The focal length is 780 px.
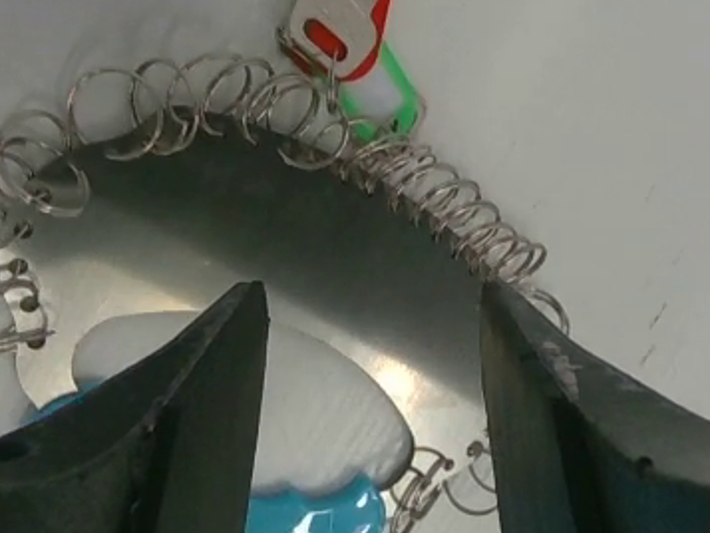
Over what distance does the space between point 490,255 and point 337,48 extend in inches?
3.52

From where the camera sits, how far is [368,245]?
234 millimetres

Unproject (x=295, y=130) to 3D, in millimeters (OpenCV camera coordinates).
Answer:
(-16, -38, 214)

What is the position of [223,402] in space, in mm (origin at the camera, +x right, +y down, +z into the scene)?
(-18, 19, 110)

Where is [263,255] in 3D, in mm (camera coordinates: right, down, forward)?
(-25, -3, 219)

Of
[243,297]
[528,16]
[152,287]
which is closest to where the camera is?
[243,297]

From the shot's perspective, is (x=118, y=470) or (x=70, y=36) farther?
(x=70, y=36)

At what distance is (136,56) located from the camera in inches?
7.49

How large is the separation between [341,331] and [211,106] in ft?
0.256

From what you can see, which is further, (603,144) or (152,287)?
(603,144)

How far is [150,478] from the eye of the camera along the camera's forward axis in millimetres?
77

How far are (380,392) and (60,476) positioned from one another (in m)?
0.188

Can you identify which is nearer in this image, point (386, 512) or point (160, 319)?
point (160, 319)

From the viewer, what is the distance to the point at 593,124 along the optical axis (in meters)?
0.264

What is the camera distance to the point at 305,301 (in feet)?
0.752

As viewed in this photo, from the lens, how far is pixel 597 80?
0.261m

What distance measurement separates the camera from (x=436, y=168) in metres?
0.239

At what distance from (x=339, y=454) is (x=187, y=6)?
0.460ft

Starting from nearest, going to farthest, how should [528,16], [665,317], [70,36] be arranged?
1. [70,36]
2. [528,16]
3. [665,317]

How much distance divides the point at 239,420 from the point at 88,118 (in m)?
0.101

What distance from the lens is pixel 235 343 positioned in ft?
0.389

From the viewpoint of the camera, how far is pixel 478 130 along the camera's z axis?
243mm

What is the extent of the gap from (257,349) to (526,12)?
157mm
